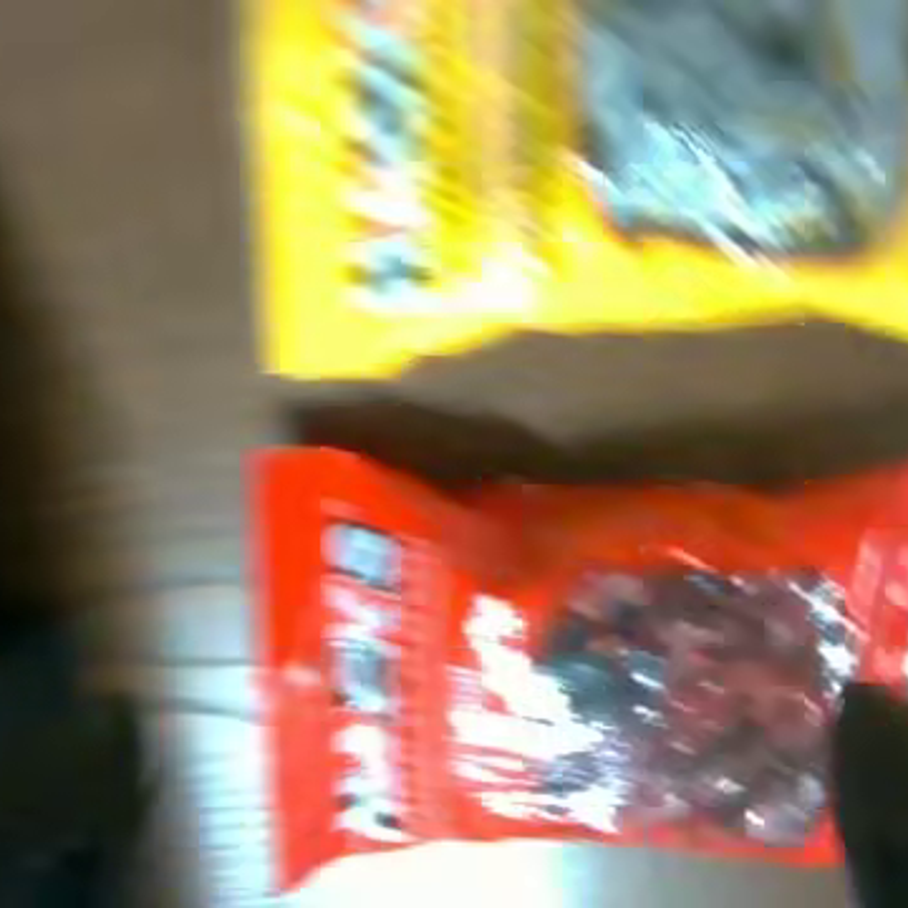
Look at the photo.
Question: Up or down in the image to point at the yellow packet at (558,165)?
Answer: That's a move up.

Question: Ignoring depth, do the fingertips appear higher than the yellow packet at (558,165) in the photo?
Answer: No.

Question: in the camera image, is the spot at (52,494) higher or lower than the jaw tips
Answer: In the camera image, the spot at (52,494) appears higher than the jaw tips.

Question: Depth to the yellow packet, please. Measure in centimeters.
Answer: Its depth is about 17 centimetres.

